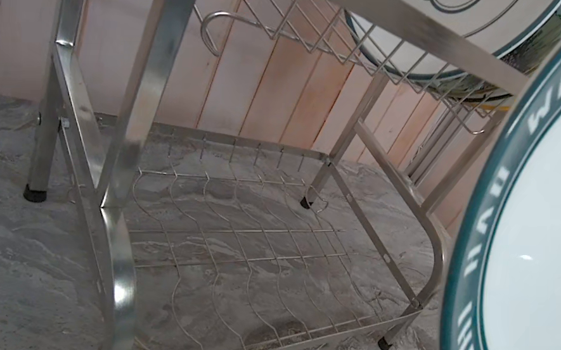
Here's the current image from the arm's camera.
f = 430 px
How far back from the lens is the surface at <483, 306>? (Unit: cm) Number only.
13.4
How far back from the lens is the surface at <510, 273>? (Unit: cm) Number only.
13.8
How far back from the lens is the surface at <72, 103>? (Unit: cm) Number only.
32.9
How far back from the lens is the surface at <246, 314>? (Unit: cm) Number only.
44.4
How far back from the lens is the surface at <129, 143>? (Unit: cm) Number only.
25.1
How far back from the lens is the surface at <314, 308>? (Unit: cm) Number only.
48.4
